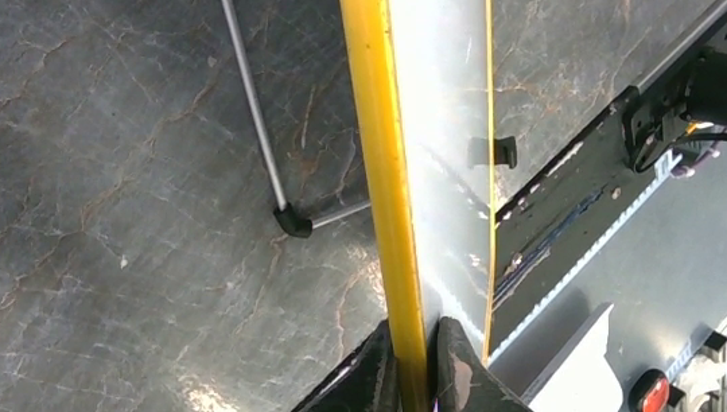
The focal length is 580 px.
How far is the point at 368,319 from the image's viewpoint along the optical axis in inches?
15.87

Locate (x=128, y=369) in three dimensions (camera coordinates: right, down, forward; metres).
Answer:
(-0.124, 0.087, 0.316)

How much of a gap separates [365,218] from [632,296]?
0.40 m

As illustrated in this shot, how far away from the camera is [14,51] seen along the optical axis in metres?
0.25

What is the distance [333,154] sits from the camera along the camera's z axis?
344mm

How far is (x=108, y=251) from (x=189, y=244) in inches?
1.50

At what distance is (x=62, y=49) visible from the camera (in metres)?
0.26

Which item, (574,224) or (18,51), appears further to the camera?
(574,224)

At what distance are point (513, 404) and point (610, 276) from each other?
1.782 feet

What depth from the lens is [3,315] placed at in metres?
0.27

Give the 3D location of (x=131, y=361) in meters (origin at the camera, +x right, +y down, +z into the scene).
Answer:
(-0.122, 0.083, 0.315)

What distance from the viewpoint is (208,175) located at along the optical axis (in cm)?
30.6

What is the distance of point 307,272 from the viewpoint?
1.183 ft

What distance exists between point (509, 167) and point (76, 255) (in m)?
0.29

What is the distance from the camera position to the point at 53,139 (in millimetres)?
264

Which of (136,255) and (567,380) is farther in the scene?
(567,380)

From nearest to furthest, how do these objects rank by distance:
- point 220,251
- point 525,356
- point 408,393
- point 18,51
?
point 408,393 < point 18,51 < point 220,251 < point 525,356

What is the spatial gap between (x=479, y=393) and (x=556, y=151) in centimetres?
40.2

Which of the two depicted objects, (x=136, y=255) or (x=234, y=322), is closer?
(x=136, y=255)

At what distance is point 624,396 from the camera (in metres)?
0.70

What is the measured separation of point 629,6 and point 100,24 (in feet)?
1.25

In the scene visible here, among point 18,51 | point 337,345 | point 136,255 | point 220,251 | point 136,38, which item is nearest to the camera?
point 18,51

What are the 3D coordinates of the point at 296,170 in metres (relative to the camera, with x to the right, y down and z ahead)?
(-0.036, -0.019, 0.334)
